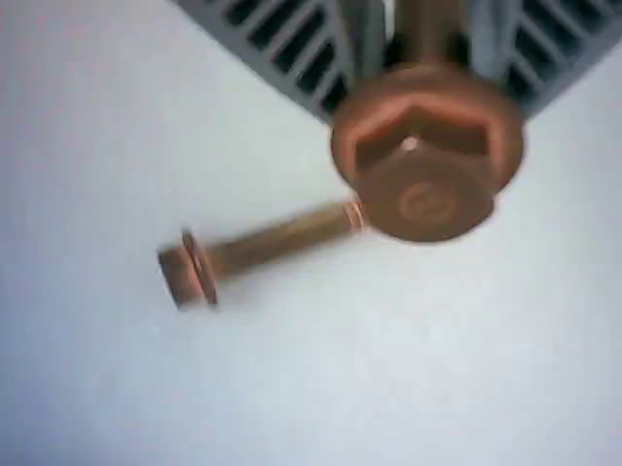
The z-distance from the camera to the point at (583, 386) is 22 cm.
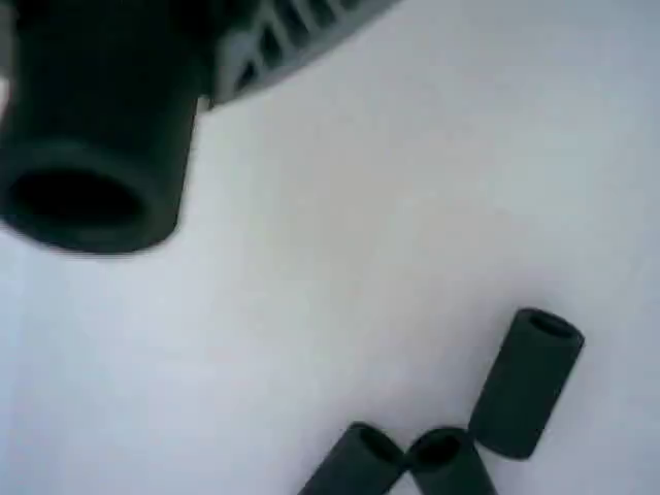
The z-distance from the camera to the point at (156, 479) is 21 cm.
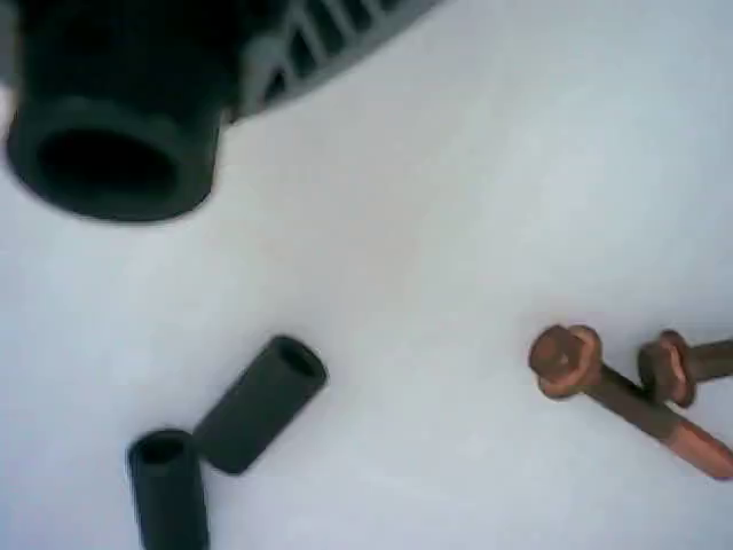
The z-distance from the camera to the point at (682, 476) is 23 cm.
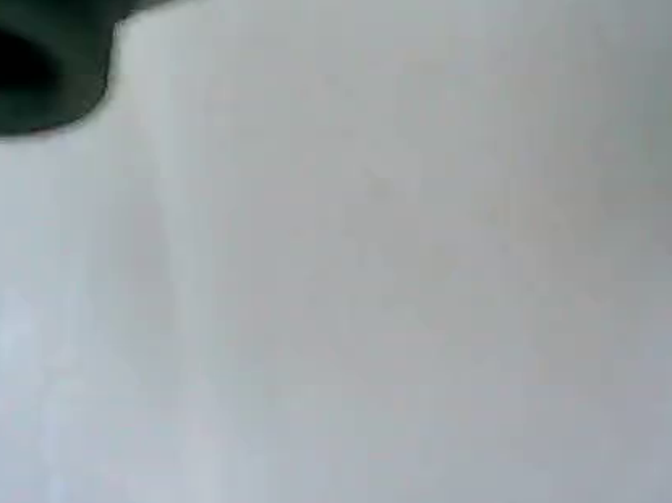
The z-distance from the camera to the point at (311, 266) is 21 cm.
